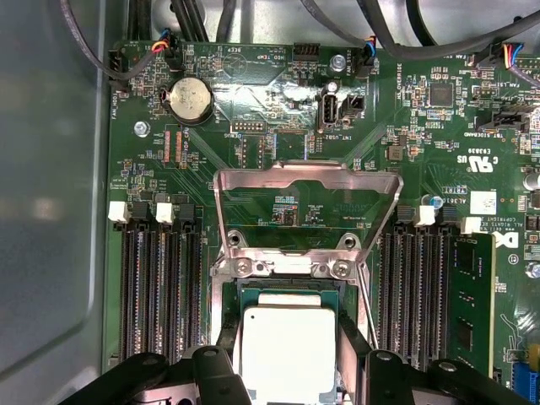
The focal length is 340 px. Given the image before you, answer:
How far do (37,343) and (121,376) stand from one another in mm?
48

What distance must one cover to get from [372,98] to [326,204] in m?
0.057

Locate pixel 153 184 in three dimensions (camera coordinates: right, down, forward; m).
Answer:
(-0.055, -0.012, 0.161)

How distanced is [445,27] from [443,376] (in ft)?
0.566

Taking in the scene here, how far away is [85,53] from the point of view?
0.133 m

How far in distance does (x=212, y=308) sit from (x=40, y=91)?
0.112m

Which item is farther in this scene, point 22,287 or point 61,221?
point 61,221

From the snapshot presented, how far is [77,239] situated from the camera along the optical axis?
141mm

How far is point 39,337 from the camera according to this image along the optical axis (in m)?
0.118

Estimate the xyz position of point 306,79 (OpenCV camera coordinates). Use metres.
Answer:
(0.019, -0.063, 0.163)

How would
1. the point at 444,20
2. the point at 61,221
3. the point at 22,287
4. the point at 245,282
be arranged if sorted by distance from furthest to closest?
the point at 444,20, the point at 245,282, the point at 61,221, the point at 22,287

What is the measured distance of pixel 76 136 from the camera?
0.454ft

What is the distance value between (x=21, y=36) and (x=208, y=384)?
0.120 metres

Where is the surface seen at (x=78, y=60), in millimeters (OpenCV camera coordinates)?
(-79, -62, 138)

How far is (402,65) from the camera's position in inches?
6.44

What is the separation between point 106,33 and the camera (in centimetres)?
15.8

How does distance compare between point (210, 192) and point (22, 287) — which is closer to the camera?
point (22, 287)

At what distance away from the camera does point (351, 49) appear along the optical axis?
0.163 m

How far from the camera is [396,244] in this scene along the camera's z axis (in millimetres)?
159

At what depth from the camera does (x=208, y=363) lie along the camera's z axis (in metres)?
0.099

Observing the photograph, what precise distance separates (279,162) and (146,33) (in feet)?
0.338

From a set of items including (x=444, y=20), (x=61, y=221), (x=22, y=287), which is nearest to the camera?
(x=22, y=287)

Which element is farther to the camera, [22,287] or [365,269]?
[365,269]
